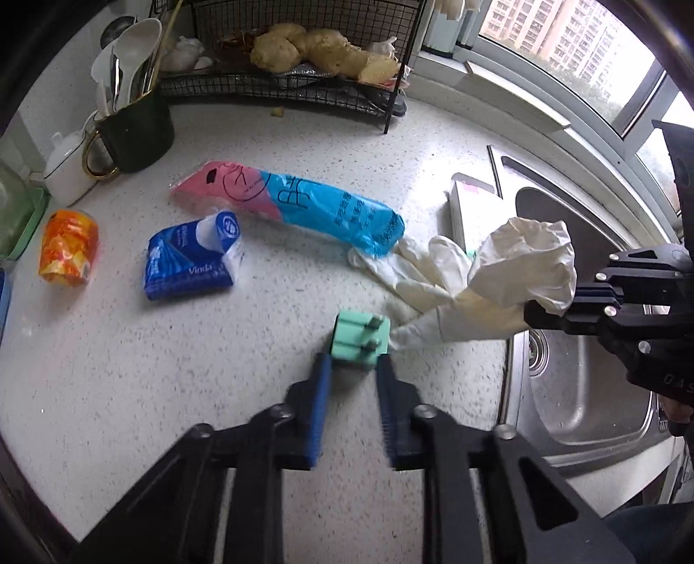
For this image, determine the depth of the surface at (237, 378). The depth is 14.8 cm.
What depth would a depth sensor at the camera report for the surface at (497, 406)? About 16.4 cm from the camera.
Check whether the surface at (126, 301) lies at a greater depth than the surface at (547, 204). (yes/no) no
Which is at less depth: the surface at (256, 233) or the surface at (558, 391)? Looks like the surface at (256, 233).
